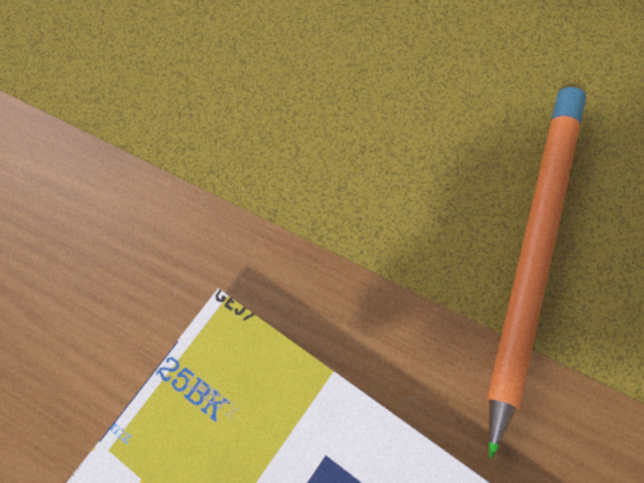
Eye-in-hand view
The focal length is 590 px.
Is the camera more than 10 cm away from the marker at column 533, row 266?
Yes.
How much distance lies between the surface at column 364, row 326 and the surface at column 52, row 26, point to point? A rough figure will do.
Approx. 21 cm.
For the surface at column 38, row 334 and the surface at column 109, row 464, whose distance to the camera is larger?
The surface at column 38, row 334.
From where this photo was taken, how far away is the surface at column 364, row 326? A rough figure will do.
Approx. 23 cm.
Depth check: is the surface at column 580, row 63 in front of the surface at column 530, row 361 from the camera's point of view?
No.
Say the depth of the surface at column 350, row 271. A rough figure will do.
Approx. 23 cm.
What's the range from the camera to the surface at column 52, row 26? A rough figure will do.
Approx. 29 cm.
